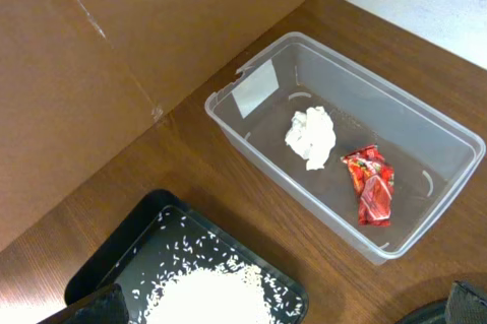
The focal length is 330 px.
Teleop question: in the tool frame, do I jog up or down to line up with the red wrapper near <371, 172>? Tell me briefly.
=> It's down in the gripper's frame.
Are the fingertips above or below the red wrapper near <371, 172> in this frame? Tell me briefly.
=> In the frame, the fingertips are below the red wrapper near <371, 172>.
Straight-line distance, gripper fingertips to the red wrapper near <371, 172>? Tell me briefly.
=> The red wrapper near <371, 172> lies roughly 364mm from the fingertips.
